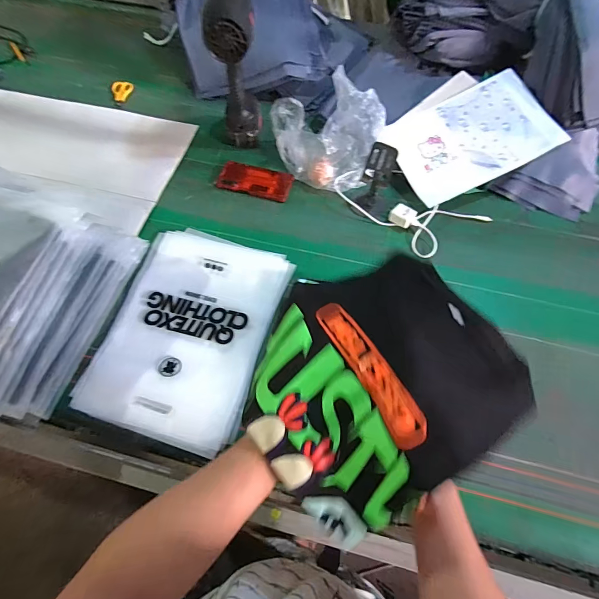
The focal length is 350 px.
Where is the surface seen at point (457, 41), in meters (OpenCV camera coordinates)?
(0.373, -0.607, 0.826)

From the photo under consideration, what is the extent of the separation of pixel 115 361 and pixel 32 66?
3.254 feet

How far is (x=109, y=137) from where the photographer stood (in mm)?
891

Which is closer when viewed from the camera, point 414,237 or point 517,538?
point 517,538

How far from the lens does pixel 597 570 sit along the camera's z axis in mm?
506

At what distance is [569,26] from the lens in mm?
702

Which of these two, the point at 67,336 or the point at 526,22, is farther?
the point at 526,22

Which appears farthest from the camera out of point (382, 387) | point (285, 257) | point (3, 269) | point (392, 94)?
point (392, 94)

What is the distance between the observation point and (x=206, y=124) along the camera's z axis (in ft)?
2.932

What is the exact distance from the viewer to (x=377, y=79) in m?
0.896

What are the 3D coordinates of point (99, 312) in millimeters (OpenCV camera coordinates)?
(-365, 24, 641)

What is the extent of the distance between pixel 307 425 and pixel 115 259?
1.712 ft

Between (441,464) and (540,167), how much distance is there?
755mm

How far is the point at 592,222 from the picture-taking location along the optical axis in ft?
2.559

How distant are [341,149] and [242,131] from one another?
0.243 meters

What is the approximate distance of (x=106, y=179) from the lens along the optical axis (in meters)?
0.874

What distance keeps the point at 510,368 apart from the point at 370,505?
182 millimetres

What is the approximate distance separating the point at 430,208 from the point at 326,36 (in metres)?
0.588

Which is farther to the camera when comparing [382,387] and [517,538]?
[517,538]

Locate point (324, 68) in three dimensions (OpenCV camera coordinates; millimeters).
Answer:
(66, -602, 914)

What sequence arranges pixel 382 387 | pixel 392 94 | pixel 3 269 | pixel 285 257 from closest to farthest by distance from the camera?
pixel 382 387
pixel 3 269
pixel 285 257
pixel 392 94

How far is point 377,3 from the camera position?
156.8 centimetres

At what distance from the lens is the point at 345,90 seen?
687mm
